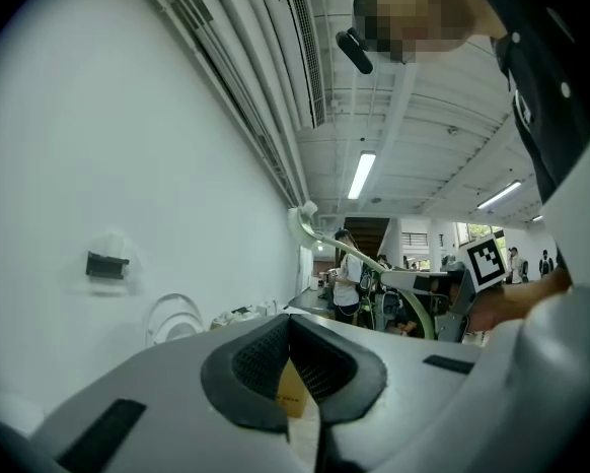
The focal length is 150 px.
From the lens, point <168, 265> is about 77.4 centimetres away.
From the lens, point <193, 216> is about 97.0 centimetres away.
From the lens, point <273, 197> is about 259.0 centimetres away.
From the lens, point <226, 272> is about 139.8 centimetres away.
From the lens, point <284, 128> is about 143.0 centimetres away.
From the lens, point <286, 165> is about 207.9 centimetres away.
